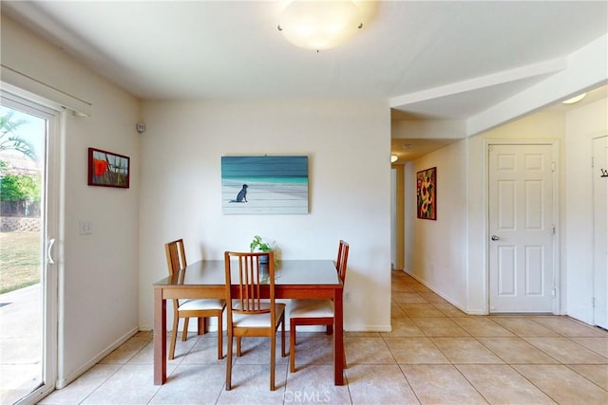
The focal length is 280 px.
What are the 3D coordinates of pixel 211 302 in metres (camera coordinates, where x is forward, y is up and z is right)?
(2.40, -0.85, -0.79)

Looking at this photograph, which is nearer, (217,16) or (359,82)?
(217,16)

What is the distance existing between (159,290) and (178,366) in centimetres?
71

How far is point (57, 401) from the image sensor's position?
74.0 inches

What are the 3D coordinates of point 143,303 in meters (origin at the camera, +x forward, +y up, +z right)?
(2.93, -1.06, -1.68)

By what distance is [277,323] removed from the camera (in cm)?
212

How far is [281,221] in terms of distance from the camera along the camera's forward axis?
2.95 meters

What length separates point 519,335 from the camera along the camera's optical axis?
281cm

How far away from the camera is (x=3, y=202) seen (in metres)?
1.70

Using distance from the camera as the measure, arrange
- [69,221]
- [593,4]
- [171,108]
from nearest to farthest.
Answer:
[593,4] < [69,221] < [171,108]

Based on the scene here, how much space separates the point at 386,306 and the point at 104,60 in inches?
131

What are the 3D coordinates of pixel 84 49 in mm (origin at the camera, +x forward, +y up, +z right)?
(1999, 1093, -1571)

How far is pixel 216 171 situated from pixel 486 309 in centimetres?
355

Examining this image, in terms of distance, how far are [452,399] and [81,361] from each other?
108 inches

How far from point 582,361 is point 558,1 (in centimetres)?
271

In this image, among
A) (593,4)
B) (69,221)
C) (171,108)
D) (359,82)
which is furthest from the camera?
(171,108)

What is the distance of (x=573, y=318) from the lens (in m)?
3.22

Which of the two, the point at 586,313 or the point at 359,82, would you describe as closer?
the point at 359,82

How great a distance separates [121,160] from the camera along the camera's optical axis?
2.66m

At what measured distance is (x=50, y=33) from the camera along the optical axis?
71.1 inches

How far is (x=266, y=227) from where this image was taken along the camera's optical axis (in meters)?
2.95

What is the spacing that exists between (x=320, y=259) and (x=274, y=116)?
1.60 m

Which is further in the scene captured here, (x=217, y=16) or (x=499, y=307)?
(x=499, y=307)
